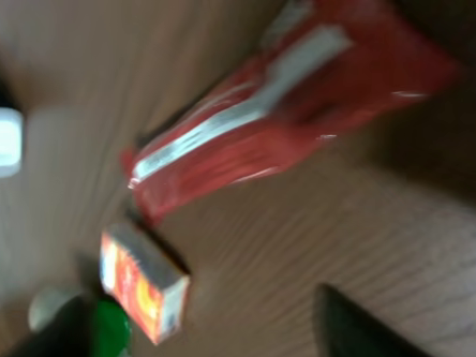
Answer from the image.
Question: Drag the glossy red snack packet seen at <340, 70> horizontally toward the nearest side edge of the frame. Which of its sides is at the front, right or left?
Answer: right

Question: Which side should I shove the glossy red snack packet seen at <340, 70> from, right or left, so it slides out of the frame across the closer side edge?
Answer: left

